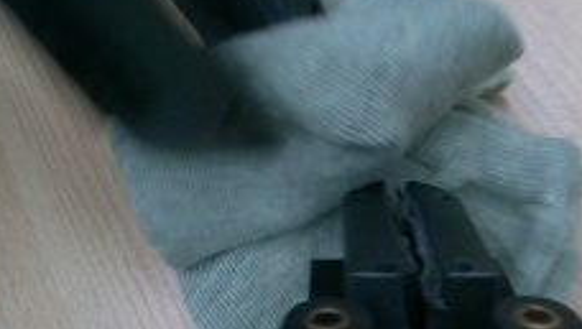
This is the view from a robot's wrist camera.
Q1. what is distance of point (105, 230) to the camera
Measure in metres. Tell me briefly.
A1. Measured from the camera, point (105, 230) is 0.137 metres away.

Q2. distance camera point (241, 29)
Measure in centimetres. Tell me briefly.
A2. The distance from the camera to point (241, 29) is 9.9 centimetres.

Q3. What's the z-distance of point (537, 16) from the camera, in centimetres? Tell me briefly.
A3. Along the camera's viewing axis, point (537, 16) is 12.9 centimetres out.

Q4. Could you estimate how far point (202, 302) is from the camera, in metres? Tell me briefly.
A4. The camera sees point (202, 302) at a depth of 0.104 metres.

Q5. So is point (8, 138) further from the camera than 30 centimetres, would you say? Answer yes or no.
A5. no

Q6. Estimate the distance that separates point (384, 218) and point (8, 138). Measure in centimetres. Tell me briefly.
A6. The vector from point (384, 218) to point (8, 138) has a length of 11.7 centimetres.

